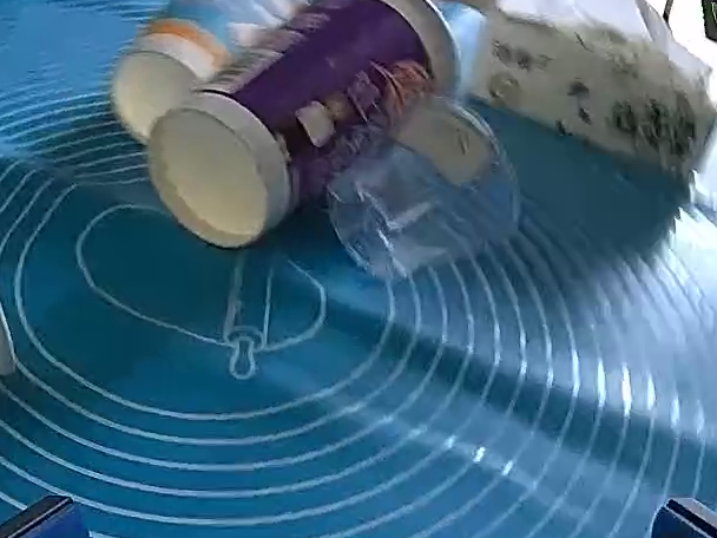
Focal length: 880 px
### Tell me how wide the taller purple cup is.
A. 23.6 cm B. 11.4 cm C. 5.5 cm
C

